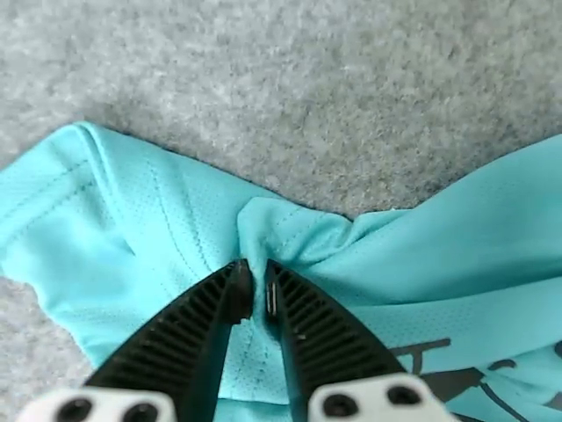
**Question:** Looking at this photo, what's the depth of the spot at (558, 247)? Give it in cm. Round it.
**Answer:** Approximately 12 centimetres

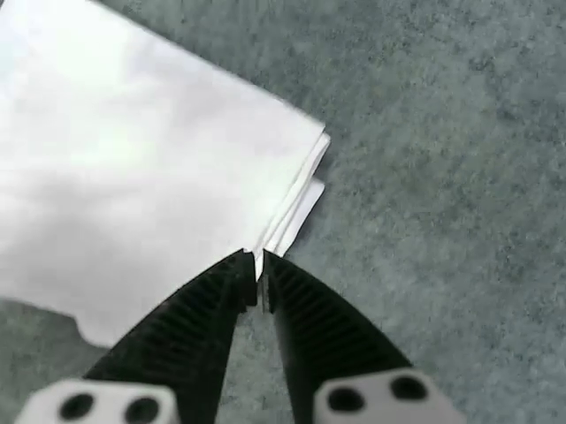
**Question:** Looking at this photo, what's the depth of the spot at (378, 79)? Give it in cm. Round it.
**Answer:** Approximately 22 centimetres

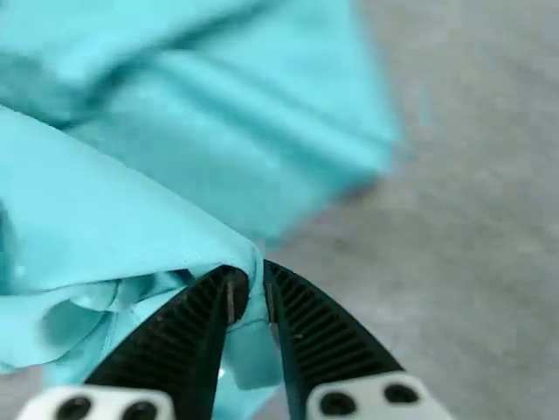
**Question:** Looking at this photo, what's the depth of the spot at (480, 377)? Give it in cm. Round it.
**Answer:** Approximately 19 centimetres

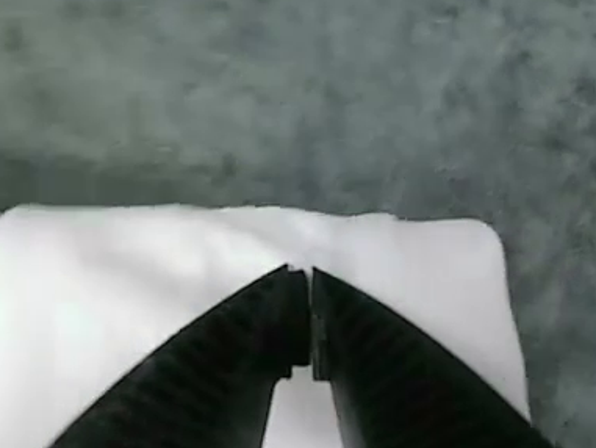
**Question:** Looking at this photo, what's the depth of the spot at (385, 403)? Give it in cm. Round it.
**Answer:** Approximately 10 centimetres

